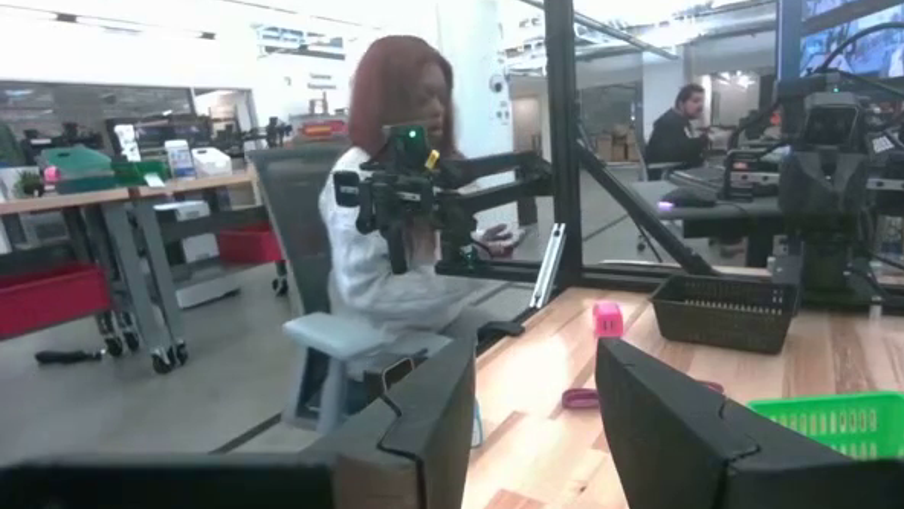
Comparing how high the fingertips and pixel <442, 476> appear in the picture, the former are higher.
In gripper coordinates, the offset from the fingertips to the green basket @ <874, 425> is 27cm to the right, 18cm down and 20cm forward.
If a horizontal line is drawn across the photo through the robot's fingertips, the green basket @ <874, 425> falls below it.
